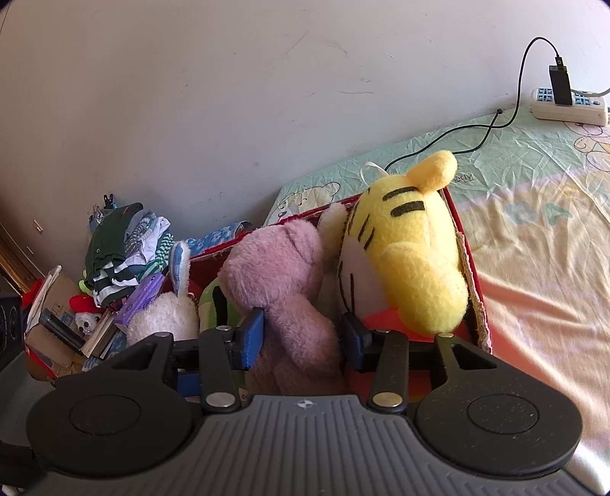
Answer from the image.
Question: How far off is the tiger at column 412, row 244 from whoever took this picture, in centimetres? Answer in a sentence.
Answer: Seen from the camera, the tiger at column 412, row 244 lies at a depth of 10.9 cm.

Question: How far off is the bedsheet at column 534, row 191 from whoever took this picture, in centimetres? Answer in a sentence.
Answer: Seen from the camera, the bedsheet at column 534, row 191 lies at a depth of 27.0 cm.

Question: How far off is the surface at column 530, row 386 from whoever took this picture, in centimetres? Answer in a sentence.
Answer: Seen from the camera, the surface at column 530, row 386 lies at a depth of 4.9 cm.

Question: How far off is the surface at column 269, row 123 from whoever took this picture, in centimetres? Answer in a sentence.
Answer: Seen from the camera, the surface at column 269, row 123 lies at a depth of 56.8 cm.

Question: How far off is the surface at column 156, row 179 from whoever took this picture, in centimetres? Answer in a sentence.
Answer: Seen from the camera, the surface at column 156, row 179 lies at a depth of 72.4 cm.

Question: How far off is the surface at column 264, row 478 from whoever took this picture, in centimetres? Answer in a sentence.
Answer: Seen from the camera, the surface at column 264, row 478 lies at a depth of 3.5 cm.

